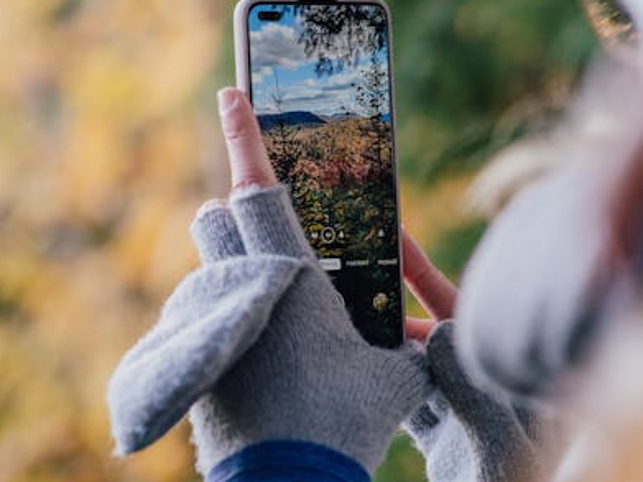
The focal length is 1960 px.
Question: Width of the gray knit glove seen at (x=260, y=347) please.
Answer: 4.3 inches

